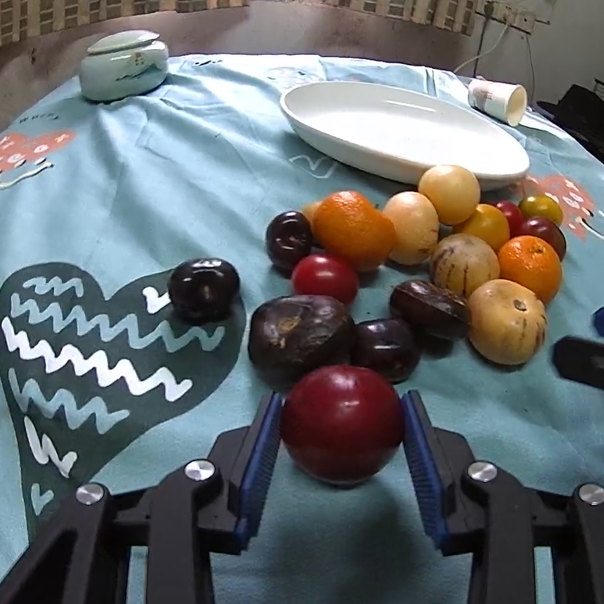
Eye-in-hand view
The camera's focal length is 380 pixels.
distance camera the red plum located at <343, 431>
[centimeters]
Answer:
10.5 cm
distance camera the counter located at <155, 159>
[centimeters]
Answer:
27.8 cm
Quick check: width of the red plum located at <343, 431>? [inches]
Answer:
1.5 in
